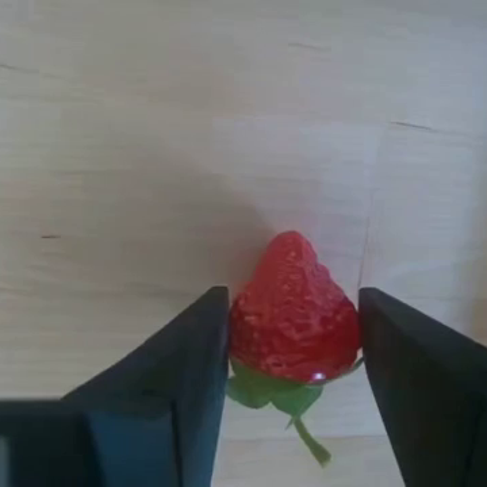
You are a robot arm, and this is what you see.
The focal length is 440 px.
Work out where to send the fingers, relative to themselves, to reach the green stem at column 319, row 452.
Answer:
Right by 9 millimetres; down by 50 millimetres; forward by 7 millimetres
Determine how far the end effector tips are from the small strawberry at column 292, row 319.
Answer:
~11 millimetres
